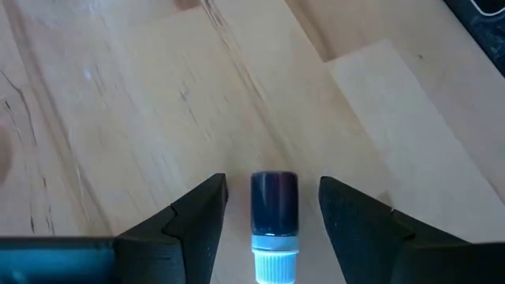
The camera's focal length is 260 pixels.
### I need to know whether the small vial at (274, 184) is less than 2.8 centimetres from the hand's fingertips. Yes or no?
Yes

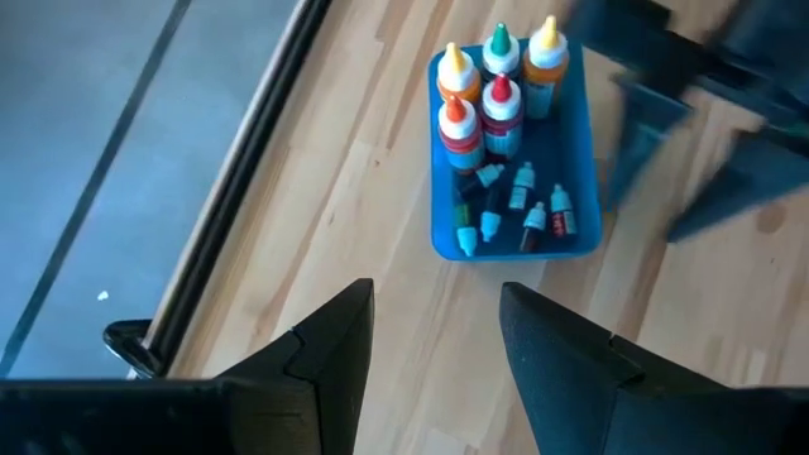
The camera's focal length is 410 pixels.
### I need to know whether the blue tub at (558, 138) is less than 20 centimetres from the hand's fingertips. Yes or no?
No

